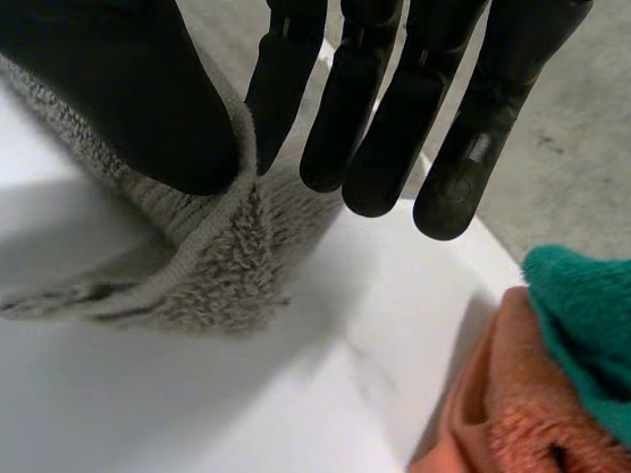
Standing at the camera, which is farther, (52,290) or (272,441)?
(272,441)

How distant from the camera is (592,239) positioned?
0.483 m

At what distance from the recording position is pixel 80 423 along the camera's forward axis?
96mm

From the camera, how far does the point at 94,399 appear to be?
0.332 ft

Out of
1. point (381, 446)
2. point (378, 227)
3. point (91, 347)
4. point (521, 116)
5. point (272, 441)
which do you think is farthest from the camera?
point (521, 116)

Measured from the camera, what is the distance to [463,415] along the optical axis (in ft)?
0.551

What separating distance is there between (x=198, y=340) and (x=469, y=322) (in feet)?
0.677

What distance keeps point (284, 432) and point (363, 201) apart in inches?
2.84

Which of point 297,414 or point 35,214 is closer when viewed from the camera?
point 35,214

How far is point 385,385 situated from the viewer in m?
0.183

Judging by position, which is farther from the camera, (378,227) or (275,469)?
(378,227)

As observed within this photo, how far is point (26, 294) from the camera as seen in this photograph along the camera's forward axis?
104 millimetres

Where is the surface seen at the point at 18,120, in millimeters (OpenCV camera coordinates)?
(-91, -35, 133)

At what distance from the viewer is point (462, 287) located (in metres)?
0.321

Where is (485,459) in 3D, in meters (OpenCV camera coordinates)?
(0.054, 0.071, 0.143)

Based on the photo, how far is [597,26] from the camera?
43.6 cm

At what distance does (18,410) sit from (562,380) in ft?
0.496

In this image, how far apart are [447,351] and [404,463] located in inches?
3.52

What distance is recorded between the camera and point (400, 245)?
0.286m

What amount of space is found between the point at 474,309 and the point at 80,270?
0.866ft

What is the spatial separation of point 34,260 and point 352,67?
10.1 cm

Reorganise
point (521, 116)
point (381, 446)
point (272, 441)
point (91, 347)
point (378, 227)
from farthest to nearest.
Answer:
point (521, 116) → point (378, 227) → point (381, 446) → point (272, 441) → point (91, 347)

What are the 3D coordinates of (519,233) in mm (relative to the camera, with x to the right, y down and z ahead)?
(232, -4, 513)
